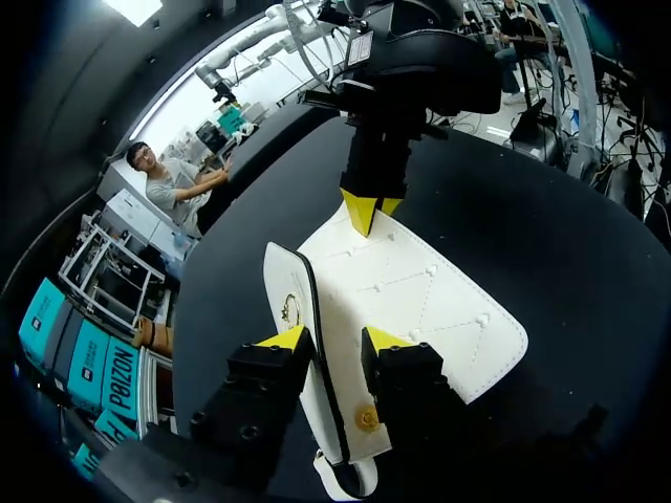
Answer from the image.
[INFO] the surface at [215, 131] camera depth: 363.8 cm.
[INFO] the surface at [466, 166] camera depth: 21.9 cm.
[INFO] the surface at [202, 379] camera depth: 26.1 cm.
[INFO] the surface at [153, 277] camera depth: 276.9 cm.
